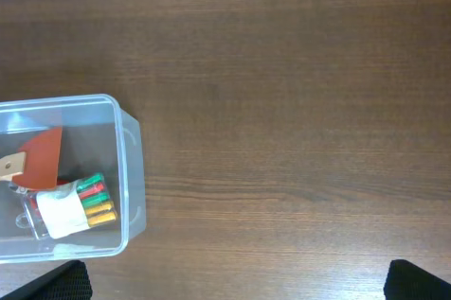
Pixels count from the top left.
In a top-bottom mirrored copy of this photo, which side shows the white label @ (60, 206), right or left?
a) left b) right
a
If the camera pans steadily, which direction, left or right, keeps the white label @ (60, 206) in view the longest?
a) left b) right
a
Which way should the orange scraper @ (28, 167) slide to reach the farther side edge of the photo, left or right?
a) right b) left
a
